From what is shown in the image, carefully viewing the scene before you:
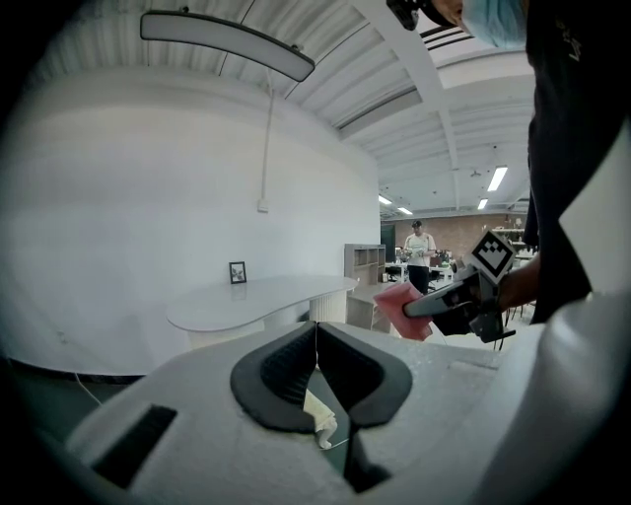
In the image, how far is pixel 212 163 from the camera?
85.6 centimetres

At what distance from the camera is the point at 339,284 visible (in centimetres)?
102.9

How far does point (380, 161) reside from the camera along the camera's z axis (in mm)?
2472

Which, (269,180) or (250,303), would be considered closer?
(250,303)

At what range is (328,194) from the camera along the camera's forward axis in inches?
63.03

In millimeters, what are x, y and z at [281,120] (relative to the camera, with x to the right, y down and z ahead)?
(-332, -1283, 1181)

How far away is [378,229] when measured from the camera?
7.691ft

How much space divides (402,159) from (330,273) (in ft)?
8.288

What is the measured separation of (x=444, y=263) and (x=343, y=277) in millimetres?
3306

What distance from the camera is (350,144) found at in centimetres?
189.2

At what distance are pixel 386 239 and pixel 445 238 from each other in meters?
4.218

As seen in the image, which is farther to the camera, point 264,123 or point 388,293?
point 264,123

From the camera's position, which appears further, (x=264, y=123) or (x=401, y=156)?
(x=401, y=156)

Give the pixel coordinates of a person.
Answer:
(421, 252)

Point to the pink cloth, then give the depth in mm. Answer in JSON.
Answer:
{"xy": [398, 305], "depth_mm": 224}

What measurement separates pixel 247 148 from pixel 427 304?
4.671 feet

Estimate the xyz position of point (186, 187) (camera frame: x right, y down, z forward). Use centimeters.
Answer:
(-85.2, -41.6, 76.6)

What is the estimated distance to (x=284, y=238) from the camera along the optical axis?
126.1 cm

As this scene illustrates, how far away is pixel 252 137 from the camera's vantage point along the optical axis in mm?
1028
